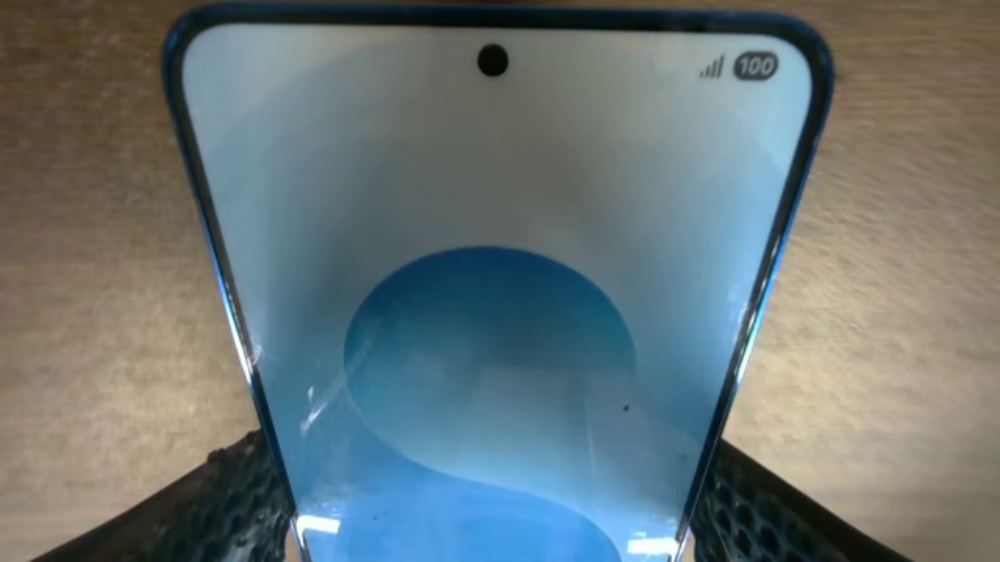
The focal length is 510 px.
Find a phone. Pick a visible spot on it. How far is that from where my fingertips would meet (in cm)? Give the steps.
Where the fingertips would meet: pixel (495, 461), depth: about 9.5 cm
Phone: pixel (497, 180), depth: about 6.2 cm
Forward = object depth - fingertip depth = 6.2 - 9.5 = -3.3 cm
Right of the fingertips: about 0.1 cm
Down from the fingertips: about -4.6 cm
Distance = sqrt(forward^2 + right^2 + down^2) = sqrt((-3.3)^2 + 0.1^2 + (-4.6)^2) = 5.7 cm
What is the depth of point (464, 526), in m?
0.088
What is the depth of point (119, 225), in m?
0.110
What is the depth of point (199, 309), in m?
0.121
